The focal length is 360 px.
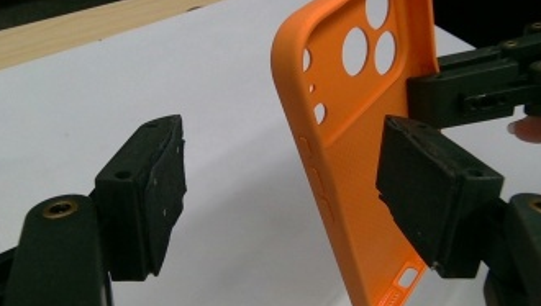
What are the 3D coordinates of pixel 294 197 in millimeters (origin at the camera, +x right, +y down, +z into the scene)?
(19, 35, 283)

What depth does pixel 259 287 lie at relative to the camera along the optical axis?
0.771 ft

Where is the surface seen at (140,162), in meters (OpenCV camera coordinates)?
(-0.028, 0.002, 0.076)

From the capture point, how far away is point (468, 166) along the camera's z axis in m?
0.075

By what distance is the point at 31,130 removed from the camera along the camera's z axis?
11.19 inches

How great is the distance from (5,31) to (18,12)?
129.1cm

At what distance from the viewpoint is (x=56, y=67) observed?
1.092ft

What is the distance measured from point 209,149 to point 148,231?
0.227 meters

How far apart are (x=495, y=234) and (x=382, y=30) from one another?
0.088 meters

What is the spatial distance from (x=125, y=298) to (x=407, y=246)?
0.167 meters

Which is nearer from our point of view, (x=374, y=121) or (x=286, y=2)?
(x=374, y=121)

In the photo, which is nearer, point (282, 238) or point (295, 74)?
point (295, 74)

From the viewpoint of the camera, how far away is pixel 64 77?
0.326 meters

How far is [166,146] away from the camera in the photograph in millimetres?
86

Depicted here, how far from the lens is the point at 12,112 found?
0.292 metres

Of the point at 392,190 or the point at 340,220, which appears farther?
the point at 340,220

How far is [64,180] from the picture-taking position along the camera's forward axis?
261 mm

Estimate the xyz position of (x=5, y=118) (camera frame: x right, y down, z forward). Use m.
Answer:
(-0.220, -0.029, 0.287)

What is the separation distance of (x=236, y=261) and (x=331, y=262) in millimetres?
67

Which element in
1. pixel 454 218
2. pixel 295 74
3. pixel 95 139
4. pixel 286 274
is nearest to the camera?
pixel 454 218

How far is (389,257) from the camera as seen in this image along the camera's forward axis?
16.9cm

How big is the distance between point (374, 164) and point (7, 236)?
0.236 metres

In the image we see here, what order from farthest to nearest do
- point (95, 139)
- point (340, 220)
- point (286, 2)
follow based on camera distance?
point (286, 2)
point (95, 139)
point (340, 220)
